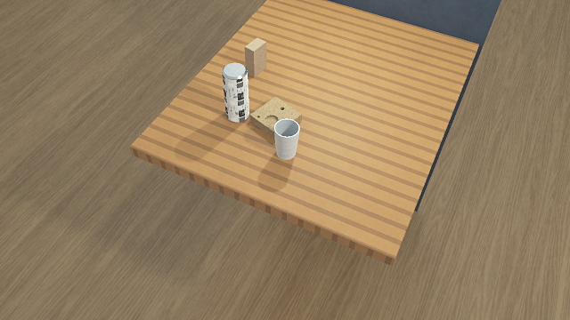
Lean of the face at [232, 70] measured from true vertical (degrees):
90 deg
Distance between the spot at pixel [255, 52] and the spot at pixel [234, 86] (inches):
6.7 inches
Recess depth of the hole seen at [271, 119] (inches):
0.2 inches
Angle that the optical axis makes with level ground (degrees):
50 deg
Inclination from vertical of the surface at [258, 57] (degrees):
0 deg
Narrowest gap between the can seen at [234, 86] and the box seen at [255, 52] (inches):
4.3 inches
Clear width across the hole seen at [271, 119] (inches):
1.2 inches
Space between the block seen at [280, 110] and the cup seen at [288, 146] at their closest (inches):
0.8 inches
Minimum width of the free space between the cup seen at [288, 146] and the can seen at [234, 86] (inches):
4.1 inches
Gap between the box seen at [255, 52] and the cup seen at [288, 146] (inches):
9.0 inches
